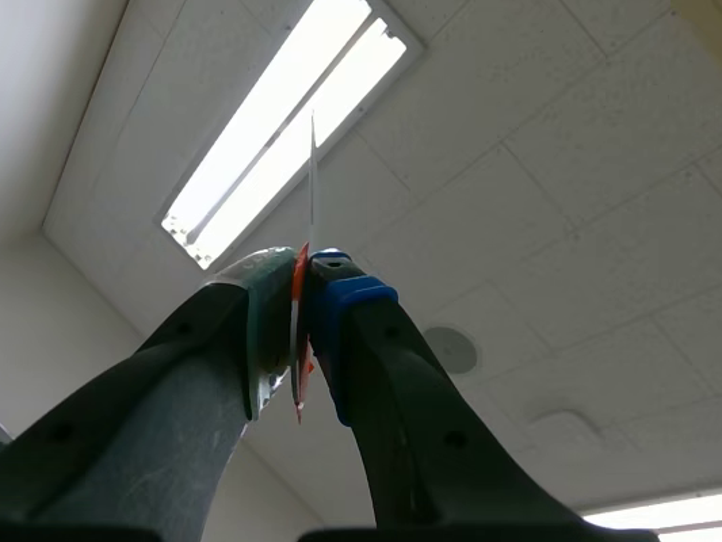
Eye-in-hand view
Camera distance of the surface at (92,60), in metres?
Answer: 1.585
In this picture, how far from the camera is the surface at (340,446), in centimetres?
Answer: 218.2
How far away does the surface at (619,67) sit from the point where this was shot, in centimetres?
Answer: 107.3
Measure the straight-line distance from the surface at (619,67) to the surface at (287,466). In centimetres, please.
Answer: 207.1
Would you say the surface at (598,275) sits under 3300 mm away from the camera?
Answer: yes
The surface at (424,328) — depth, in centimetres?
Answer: 166.6
